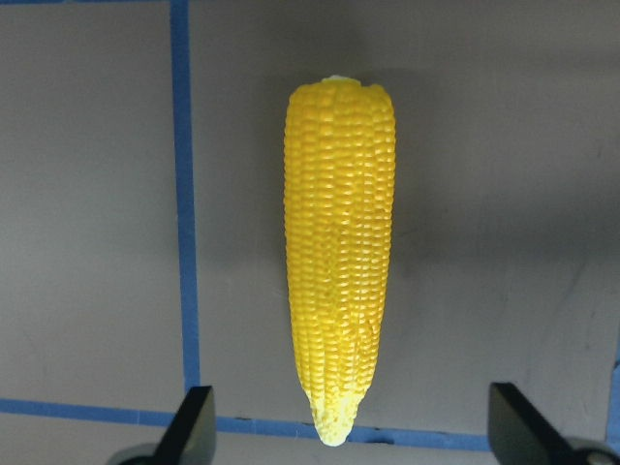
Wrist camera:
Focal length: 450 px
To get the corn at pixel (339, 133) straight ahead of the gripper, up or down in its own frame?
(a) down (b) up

(b) up

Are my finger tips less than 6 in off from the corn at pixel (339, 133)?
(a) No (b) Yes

(b) Yes

